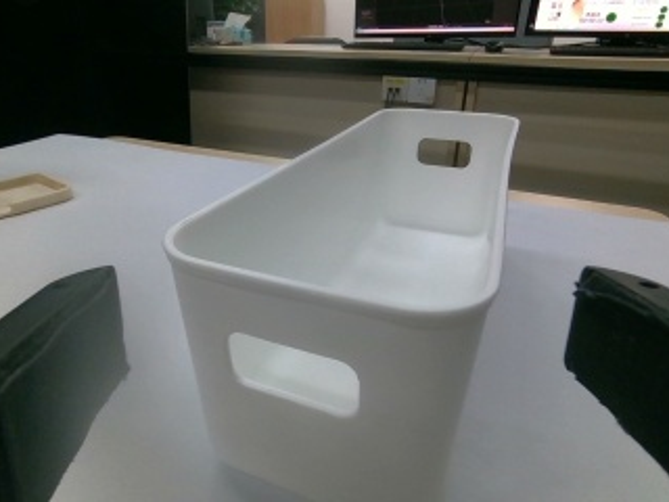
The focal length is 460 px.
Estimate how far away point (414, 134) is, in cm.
34.9
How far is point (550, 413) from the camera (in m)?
0.212
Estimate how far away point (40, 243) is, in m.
0.357
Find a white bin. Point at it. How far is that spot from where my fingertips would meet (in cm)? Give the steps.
Where the fingertips would meet: pixel (338, 284), depth ≈ 11.2 cm
White bin: pixel (335, 266), depth ≈ 30.0 cm
Ahead = object depth - fingertip depth = 30.0 - 11.2 = 18.8 cm
Right of the fingertips ≈ 1.3 cm
Down from the fingertips ≈ 0.2 cm
Total distance = √(ahead² + right² + down²) = √(18.8² + 1.3² + 0.2²) = 18.8 cm
